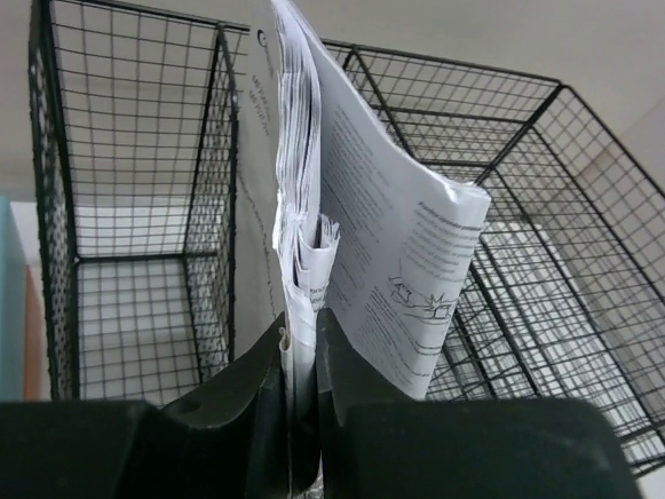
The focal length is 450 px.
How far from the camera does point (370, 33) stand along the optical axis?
15.37 inches

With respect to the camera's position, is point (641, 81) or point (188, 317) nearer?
point (188, 317)

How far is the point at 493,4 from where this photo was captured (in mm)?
394

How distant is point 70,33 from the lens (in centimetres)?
32.0

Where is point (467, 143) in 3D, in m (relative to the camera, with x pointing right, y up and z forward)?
(0.148, 0.116, 0.503)

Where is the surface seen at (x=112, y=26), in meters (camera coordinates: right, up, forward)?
(-0.163, 0.165, 0.332)

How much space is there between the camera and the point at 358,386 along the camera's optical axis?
3.28 inches

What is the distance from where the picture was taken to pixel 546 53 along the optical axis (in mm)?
456

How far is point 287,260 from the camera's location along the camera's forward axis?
0.383 feet

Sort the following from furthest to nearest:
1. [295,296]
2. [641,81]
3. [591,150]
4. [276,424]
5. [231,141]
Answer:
[591,150] → [641,81] → [231,141] → [295,296] → [276,424]

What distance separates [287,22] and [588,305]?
63.6 cm

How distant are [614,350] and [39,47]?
682 millimetres

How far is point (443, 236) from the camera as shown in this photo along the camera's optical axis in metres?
0.113

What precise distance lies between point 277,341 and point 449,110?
1.397 feet

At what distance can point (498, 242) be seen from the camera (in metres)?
0.638

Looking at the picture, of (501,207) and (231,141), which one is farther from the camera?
(501,207)

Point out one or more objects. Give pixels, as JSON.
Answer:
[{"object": "black wire-mesh rack", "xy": [128, 212]}]

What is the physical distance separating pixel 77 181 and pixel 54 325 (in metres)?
0.262
